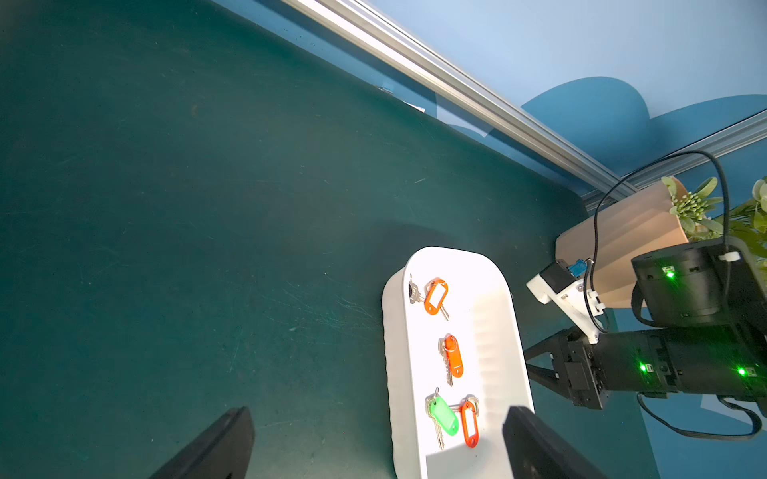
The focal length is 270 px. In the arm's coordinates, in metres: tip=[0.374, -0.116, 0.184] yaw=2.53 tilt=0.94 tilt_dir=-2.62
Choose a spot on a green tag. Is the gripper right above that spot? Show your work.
Green tag: pixel (440, 411)
Spot straight below the gripper: (280, 376)
Gap right in the picture ≈ 0.175 m
Gap up in the picture ≈ -0.040 m
Picture right, in the arm's axes = (cos(yaw), sin(yaw)) = (cos(2.53), sin(2.53)) = (-0.819, 0.574)
Picture up, in the arm's axes = (-sin(yaw), cos(yaw)) = (-0.574, -0.819)
Move = gap right × picture right + gap up × picture up = 0.175 × (-0.819, 0.574) + (-0.040) × (-0.574, -0.819) = (-0.120, 0.133) m
New position = tip + move = (0.374, -0.116) + (-0.120, 0.133) = (0.254, 0.017) m
Length of the move = √((-0.120)² + 0.133²) = 0.179 m
Lined up (within 0.02 m)? 0.179 ≥ 0.02, so no
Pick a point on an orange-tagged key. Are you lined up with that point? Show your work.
Orange-tagged key: pixel (451, 343)
Spot straight below the gripper: (280, 376)
Gap right in the picture ≈ 0.197 m
Gap up in the picture ≈ 0.028 m
Picture right, in the arm's axes = (cos(yaw), sin(yaw)) = (cos(2.53), sin(2.53)) = (-0.819, 0.574)
Picture up, in the arm's axes = (-sin(yaw), cos(yaw)) = (-0.574, -0.819)
Move = gap right × picture right + gap up × picture up = 0.197 × (-0.819, 0.574) + 0.028 × (-0.574, -0.819) = (-0.177, 0.090) m
New position = tip + move = (0.374, -0.116) + (-0.177, 0.090) = (0.197, -0.026) m
Length of the move = √((-0.177)² + 0.090²) = 0.199 m
Lined up (within 0.02 m)? 0.199 ≥ 0.02, so no
